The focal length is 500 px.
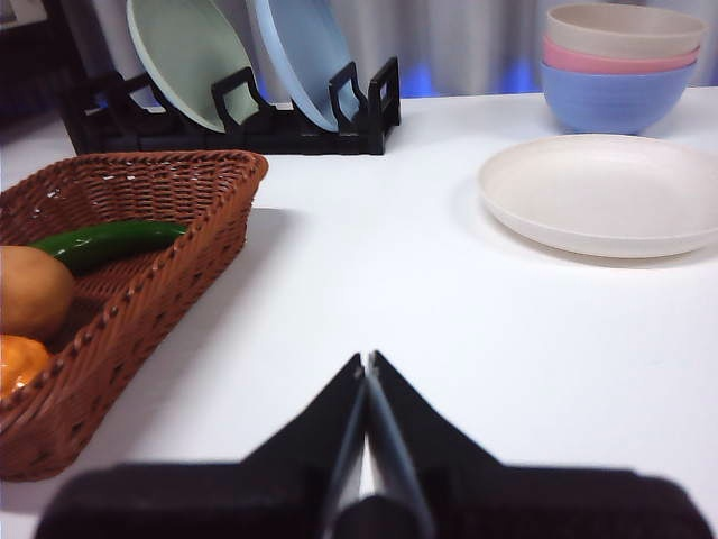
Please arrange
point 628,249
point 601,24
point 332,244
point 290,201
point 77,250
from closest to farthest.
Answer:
point 628,249 < point 77,250 < point 332,244 < point 290,201 < point 601,24

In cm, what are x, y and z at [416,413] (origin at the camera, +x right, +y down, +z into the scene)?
(0.9, 2.7, 9.5)

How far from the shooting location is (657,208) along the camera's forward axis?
408mm

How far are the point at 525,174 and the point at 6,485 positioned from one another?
1.442 ft

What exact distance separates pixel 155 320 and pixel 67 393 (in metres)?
0.088

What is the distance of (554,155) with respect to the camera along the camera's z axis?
0.487 metres

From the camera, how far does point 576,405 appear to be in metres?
0.253

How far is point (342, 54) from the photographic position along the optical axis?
665 millimetres

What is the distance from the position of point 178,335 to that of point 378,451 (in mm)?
259

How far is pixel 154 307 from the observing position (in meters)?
0.291

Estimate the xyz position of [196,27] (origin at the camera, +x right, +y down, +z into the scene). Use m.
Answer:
(-0.218, -0.306, 0.647)

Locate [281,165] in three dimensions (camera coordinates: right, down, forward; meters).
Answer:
(-0.101, -0.119, 0.586)

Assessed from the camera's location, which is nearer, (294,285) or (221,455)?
(221,455)

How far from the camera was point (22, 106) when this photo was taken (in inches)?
34.73

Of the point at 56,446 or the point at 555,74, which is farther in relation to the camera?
the point at 555,74

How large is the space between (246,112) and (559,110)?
0.391m

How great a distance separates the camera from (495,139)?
1.932ft

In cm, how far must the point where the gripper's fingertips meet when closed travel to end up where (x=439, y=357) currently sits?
17.5

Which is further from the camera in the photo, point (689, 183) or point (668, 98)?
point (668, 98)

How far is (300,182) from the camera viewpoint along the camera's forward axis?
53.7 cm

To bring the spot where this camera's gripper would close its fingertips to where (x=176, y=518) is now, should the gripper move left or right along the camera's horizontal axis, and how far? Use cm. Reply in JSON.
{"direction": "left", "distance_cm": 2.1}

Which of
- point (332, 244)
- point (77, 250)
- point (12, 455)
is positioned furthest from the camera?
point (332, 244)

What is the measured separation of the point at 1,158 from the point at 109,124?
0.559 feet

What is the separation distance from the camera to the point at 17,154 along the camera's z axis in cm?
70.8

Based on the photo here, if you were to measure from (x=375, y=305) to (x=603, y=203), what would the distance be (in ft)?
0.729

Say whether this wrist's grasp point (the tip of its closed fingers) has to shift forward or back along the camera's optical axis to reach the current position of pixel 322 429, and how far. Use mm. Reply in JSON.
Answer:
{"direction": "back", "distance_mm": 34}

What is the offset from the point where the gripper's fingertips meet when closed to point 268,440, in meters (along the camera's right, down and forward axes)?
(-0.018, 0.000, -0.037)
